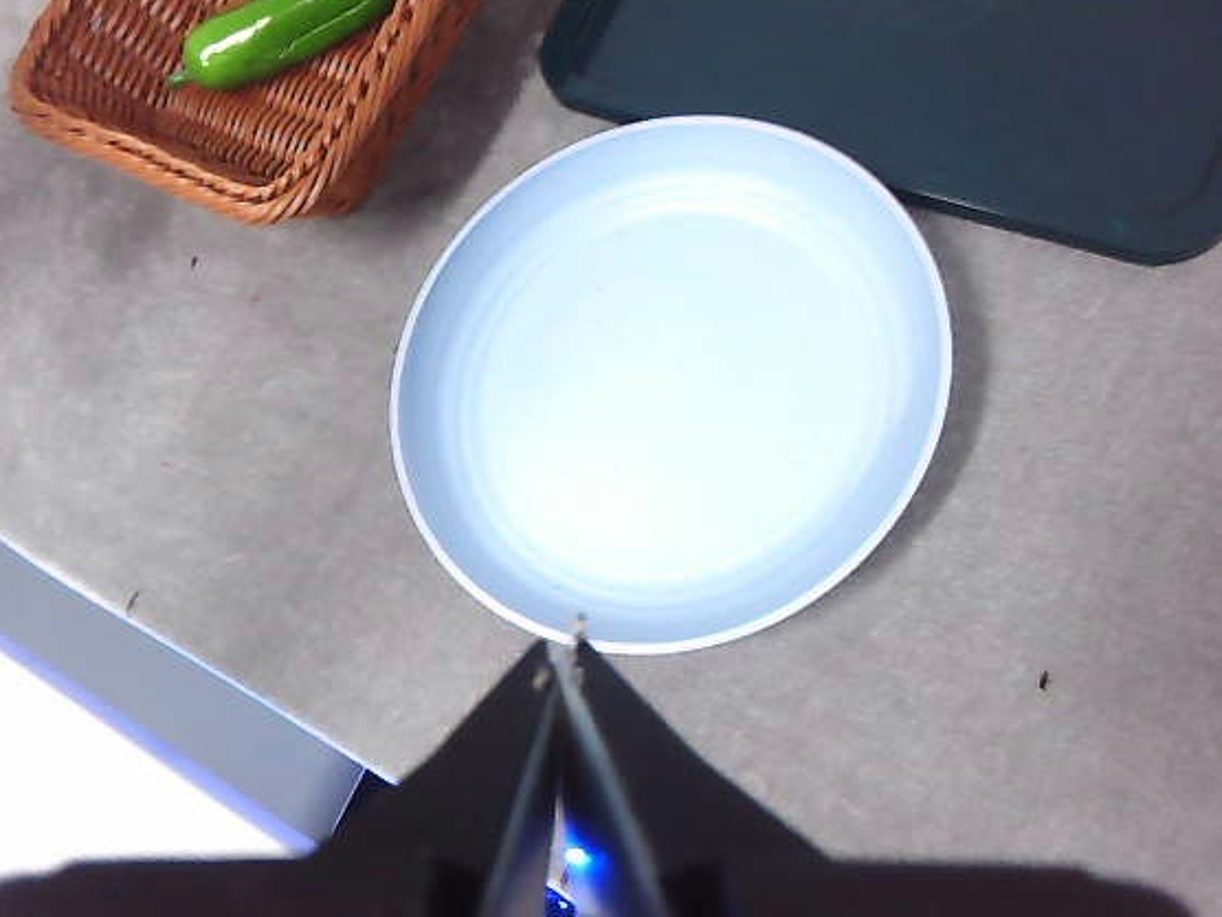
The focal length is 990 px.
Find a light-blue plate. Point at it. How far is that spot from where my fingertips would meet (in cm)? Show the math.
Where the fingertips would meet: pixel (568, 712), depth ≈ 12.3 cm
Light-blue plate: pixel (675, 379), depth ≈ 37.0 cm
Ahead = object depth − fingertip depth = 37.0 − 12.3 = 24.7 cm
Right of the fingertips ≈ 4.2 cm
Down from the fingertips ≈ -6.5 cm
Distance = √(ahead² + right² + down²) = √(24.7² + 4.2² + (-6.5)²) = 25.9 cm
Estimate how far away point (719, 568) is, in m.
0.34
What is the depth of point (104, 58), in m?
0.47
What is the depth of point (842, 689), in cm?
32.2
